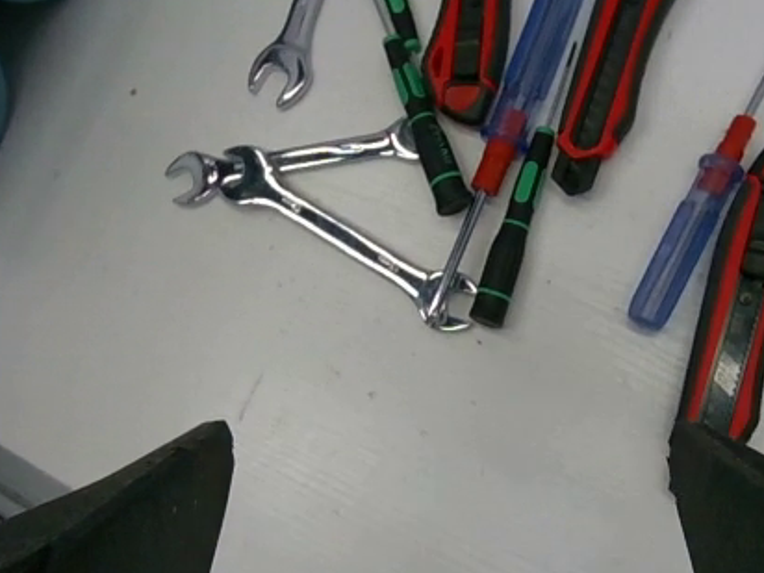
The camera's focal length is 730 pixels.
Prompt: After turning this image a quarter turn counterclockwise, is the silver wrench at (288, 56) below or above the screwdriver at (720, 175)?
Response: below

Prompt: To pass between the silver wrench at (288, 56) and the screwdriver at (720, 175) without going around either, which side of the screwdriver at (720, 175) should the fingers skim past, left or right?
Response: left

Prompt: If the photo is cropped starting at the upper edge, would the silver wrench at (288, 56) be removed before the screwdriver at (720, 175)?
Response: yes

